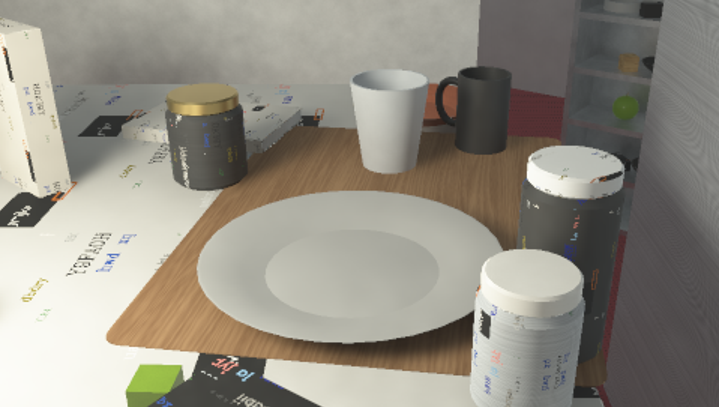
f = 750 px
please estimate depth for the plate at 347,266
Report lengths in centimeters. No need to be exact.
About 68 centimetres.
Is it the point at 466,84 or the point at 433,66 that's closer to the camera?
The point at 466,84.
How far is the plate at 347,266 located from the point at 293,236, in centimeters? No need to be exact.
About 8 centimetres.
